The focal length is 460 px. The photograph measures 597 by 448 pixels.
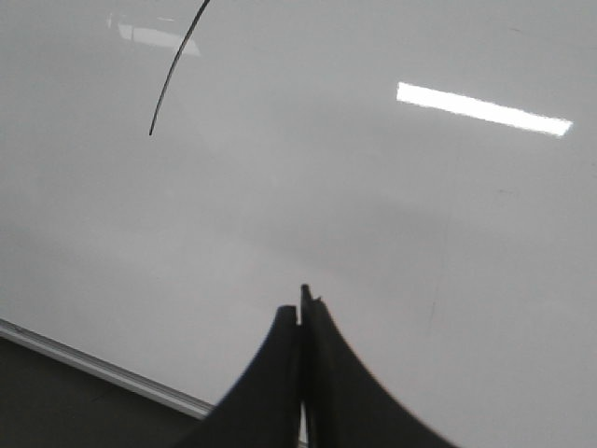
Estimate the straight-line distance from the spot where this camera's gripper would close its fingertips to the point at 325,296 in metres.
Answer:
0.241

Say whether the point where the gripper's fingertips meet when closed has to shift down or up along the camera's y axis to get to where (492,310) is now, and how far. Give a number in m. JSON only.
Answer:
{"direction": "down", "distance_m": 0.036}

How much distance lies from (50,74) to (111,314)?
0.713 ft

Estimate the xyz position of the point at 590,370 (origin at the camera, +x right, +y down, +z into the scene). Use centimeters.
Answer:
(19.8, 10.5, 31.0)

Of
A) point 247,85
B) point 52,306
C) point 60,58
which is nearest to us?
point 247,85

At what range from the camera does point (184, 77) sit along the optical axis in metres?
0.365

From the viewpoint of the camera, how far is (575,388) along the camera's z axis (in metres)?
0.315

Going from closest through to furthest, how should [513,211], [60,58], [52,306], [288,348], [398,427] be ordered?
[398,427]
[288,348]
[513,211]
[60,58]
[52,306]

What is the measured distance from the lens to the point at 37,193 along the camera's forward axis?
1.391 ft

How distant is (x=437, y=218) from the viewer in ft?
1.060

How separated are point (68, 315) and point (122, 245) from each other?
0.096 meters

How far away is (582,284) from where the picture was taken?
304 mm

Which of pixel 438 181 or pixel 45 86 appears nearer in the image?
pixel 438 181

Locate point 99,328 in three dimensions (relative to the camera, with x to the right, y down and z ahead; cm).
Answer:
(-18.0, 10.6, 42.6)

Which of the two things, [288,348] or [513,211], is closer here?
[288,348]

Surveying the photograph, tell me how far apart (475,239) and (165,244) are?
0.246 m

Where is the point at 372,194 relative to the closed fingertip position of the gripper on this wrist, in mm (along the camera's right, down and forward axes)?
(53, -45, 217)

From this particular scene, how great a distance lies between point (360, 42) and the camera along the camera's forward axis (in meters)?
0.322

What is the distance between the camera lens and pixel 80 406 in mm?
430

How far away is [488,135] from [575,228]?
0.081 meters

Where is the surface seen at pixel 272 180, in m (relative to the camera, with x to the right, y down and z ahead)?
(-0.018, -0.025, 0.355)

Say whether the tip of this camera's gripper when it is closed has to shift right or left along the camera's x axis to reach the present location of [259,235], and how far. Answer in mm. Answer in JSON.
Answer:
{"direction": "left", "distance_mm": 31}

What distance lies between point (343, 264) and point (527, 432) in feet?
0.570

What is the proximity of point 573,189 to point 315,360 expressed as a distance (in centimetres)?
27.7

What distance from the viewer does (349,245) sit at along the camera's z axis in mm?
344

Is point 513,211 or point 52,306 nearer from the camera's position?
point 513,211

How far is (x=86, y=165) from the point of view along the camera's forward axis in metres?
0.406
